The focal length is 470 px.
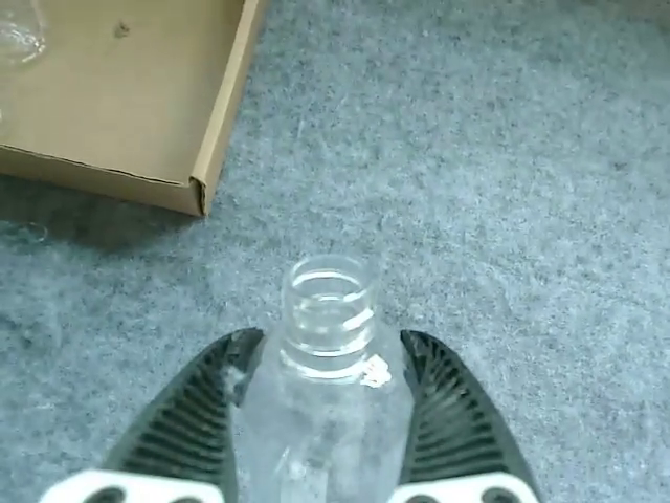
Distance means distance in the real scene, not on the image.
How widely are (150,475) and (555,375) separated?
21.3 centimetres

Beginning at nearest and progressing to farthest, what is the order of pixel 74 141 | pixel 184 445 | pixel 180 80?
pixel 184 445 → pixel 74 141 → pixel 180 80

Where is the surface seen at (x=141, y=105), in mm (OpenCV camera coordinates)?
(-103, -74, 238)

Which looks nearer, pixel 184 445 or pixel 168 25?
pixel 184 445

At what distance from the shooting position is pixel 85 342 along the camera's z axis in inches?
7.92

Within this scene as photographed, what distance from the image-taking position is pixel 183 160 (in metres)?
0.23

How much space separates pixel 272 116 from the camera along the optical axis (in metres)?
0.25

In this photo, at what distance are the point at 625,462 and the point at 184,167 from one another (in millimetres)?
261

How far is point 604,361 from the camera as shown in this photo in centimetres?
24.6

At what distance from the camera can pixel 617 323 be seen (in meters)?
0.25

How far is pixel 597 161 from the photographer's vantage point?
28.6 centimetres

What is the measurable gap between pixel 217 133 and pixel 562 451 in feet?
0.71

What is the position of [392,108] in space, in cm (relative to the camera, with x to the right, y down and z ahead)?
(2.5, -8.2, 26.9)

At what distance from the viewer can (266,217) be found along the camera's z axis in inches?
9.22

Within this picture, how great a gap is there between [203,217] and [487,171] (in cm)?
15.7

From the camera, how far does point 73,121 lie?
0.750 feet

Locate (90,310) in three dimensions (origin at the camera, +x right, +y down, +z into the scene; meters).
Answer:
(-0.111, 0.025, 0.205)

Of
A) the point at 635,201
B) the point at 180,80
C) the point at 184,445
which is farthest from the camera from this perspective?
the point at 635,201

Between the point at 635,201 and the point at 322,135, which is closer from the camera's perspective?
the point at 322,135

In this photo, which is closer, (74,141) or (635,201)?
(74,141)

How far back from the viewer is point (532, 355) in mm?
239

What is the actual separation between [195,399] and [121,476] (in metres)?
0.02

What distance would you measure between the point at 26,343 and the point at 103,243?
2.00 inches
